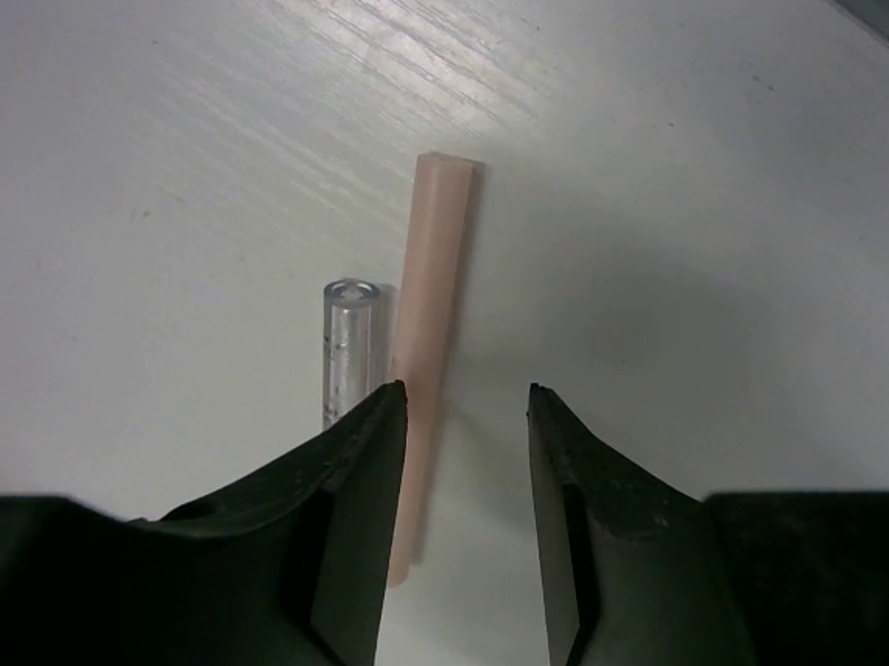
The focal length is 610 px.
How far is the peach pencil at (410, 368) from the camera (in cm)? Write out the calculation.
True span ≈ 1.4 cm
Endpoints: (392, 366), (444, 374)
Apparent span = √((444 - 392)² + (374 - 366)²) = 53 px
Distance from the camera = focal length · true span / apparent span = 610 · 1.4 / 53 = 16.1 cm
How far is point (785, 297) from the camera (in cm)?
14.8
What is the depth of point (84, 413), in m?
0.192
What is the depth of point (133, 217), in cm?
16.2
